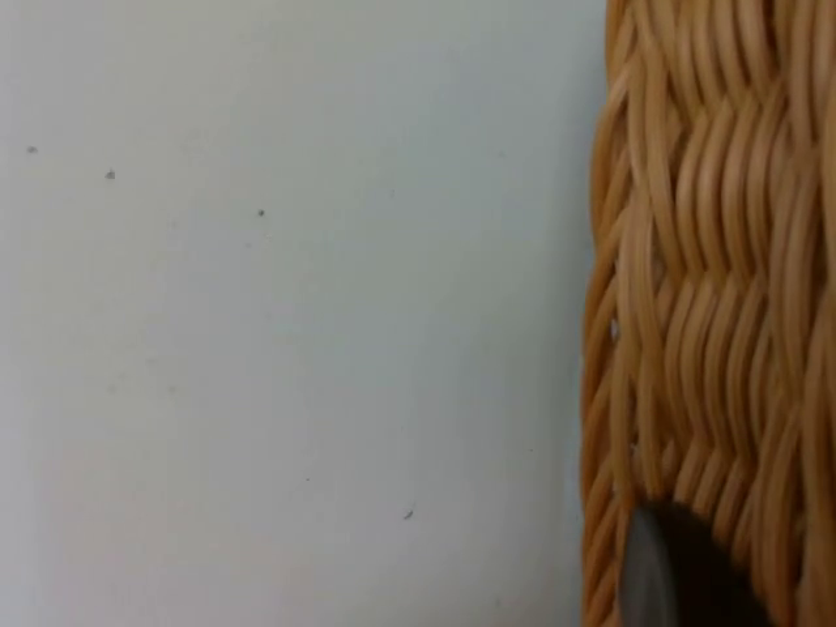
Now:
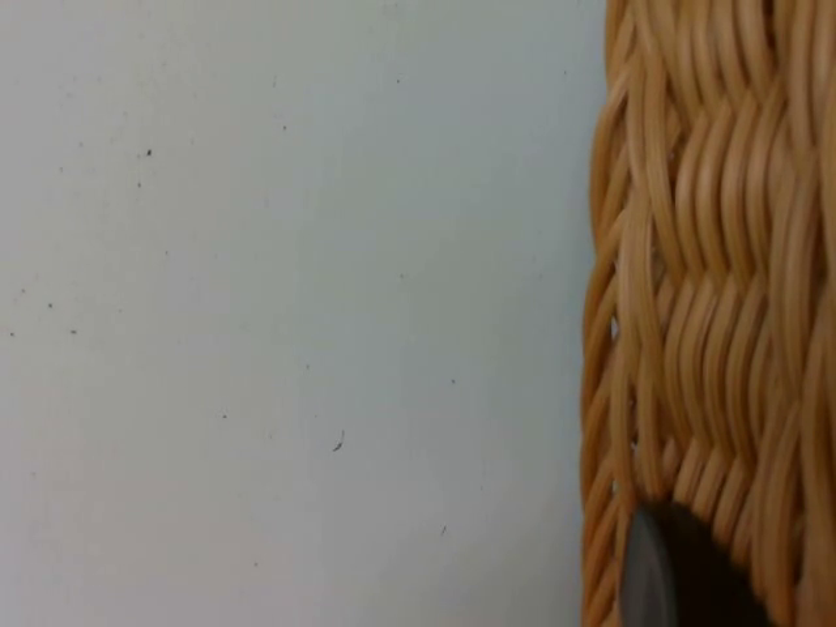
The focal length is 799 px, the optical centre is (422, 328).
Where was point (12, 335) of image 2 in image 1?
[111, 388]
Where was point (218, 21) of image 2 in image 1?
[346, 84]
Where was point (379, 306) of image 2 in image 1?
[459, 377]
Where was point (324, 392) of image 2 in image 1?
[398, 462]
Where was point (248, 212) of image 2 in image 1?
[350, 276]
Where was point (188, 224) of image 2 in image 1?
[293, 285]
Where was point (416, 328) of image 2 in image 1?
[490, 402]
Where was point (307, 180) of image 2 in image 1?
[408, 248]
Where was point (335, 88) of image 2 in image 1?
[445, 157]
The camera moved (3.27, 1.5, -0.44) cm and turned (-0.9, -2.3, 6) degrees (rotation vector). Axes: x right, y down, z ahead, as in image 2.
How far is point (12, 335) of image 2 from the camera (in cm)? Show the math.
Same point in image 1: (111, 388)
Lens distortion: small
Corrected for the turn = (111, 388) rotated by (0.9, 2.3, -6) degrees = (155, 405)
Parallax in x = 155 - 12 = 143 px
Pixels from centre = 155 - 422 = -267 px
Depth = (focal length * move right - pixels from centre * move ahead) / parallax = (799 * 3.27 - (-267) * (-0.44)) / 143 = (2612.73 - 117.48) / 143 = 2495.25 / 143 = 17.4 cm
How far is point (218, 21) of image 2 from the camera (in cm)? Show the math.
Same point in image 1: (346, 84)
Lens distortion: small
Corrected for the turn = (346, 84) rotated by (0.9, 2.3, -6) degrees = (352, 79)
Parallax in x = 352 - 218 = 134 px
Pixels from centre = 352 - 422 = -70 px
Depth = (focal length * move right - pixels from centre * move ahead) / parallax = (799 * 3.27 - (-70) * (-0.44)) / 134 = (2612.73 - 30.8) / 134 = 2581.93 / 134 = 19.3 cm
